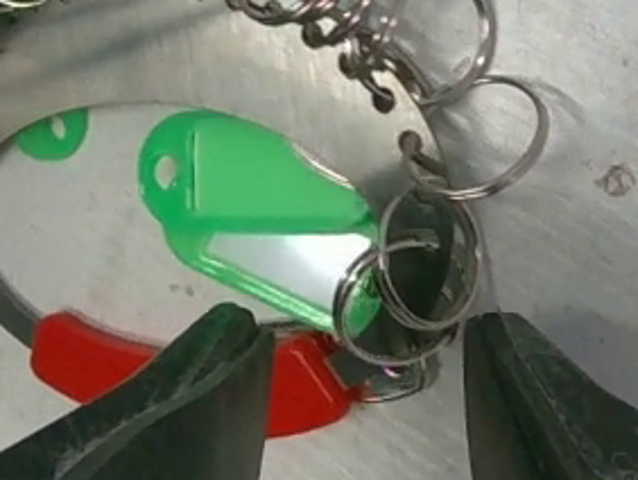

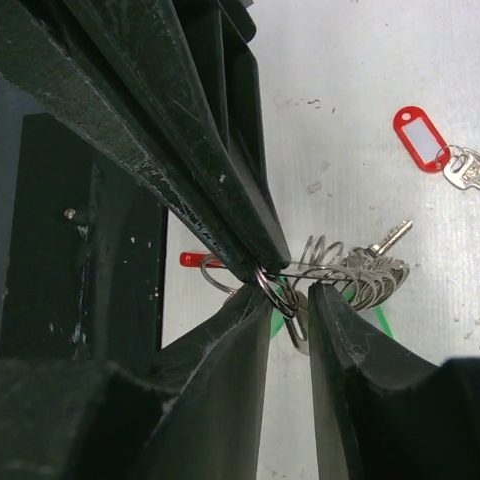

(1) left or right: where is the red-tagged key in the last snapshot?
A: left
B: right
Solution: B
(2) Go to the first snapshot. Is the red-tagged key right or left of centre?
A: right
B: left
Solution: B
